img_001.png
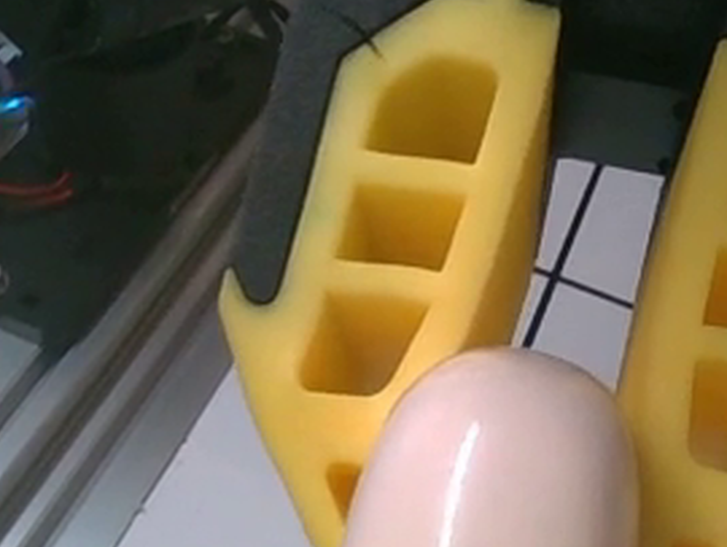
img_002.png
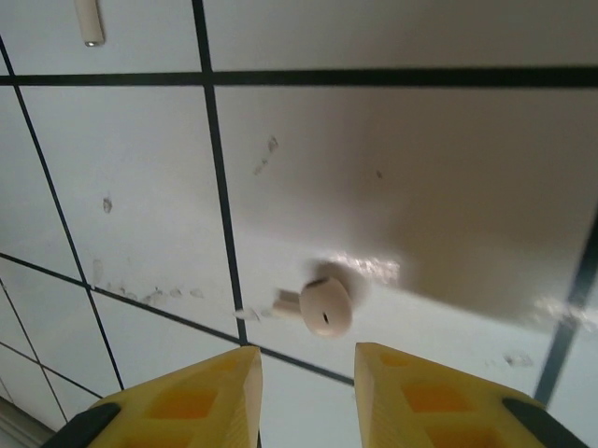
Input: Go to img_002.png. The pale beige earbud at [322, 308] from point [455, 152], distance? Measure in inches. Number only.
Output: 2
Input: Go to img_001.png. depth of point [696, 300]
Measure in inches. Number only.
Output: 4
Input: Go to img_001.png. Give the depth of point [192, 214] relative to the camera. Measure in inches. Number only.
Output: 18
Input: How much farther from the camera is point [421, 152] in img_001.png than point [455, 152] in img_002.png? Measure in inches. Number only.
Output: 1
